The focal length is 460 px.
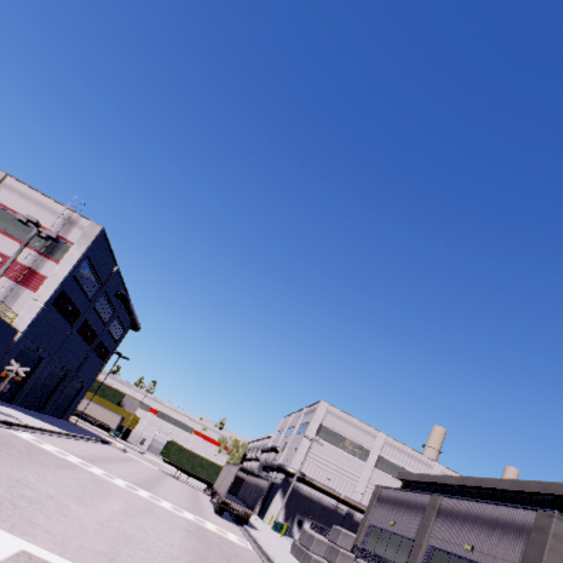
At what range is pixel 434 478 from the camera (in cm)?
3774

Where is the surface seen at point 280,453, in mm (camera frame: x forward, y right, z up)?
(60035, -98, -23928)

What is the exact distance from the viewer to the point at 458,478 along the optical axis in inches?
1351

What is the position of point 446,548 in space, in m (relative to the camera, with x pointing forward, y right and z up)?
(19.31, 7.74, -12.50)

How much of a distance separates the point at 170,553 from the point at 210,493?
40542 mm

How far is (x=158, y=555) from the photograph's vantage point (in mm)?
12568

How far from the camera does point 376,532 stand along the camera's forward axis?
26.7 meters

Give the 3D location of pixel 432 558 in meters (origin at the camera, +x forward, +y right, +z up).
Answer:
(20.05, 7.35, -13.48)

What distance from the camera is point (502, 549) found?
52.9ft

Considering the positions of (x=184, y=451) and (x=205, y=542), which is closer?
(x=205, y=542)

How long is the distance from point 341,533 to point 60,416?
40.3 metres

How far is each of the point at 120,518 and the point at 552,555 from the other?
591 inches

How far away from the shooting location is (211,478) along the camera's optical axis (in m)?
51.5

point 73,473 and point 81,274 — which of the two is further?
point 81,274

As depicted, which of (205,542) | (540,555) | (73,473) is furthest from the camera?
(73,473)

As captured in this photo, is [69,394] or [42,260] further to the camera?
[69,394]

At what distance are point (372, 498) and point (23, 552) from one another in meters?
25.9

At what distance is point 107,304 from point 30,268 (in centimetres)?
1313

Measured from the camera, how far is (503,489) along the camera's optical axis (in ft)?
94.4

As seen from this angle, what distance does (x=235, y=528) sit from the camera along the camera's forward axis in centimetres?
3026

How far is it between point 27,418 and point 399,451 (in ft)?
128

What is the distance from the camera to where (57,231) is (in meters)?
37.4

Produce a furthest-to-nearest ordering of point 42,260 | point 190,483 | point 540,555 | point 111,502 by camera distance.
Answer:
point 190,483
point 42,260
point 111,502
point 540,555
